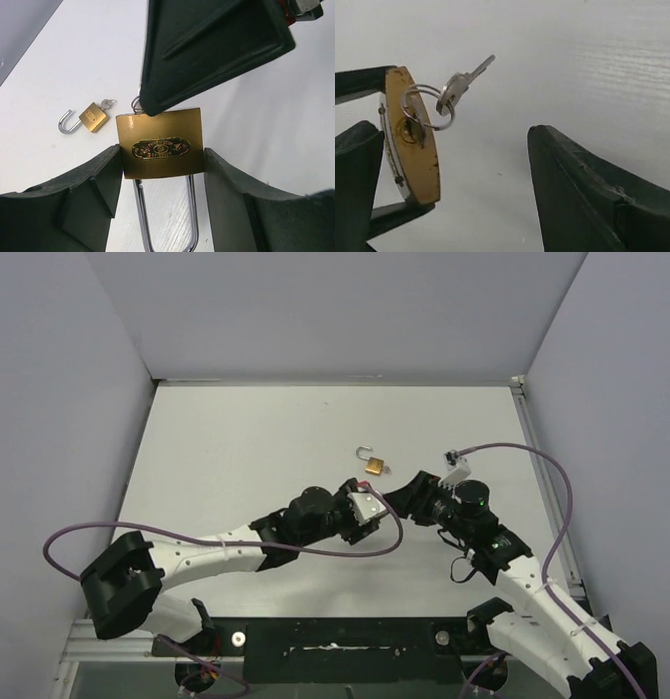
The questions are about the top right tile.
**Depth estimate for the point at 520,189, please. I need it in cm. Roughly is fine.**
34 centimeters

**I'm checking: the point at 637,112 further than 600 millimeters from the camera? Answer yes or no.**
no

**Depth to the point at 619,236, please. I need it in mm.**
71 millimeters

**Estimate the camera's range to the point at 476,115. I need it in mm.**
374 millimeters

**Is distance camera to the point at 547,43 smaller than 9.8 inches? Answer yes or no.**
no

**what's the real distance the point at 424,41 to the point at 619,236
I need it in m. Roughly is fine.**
0.39 meters

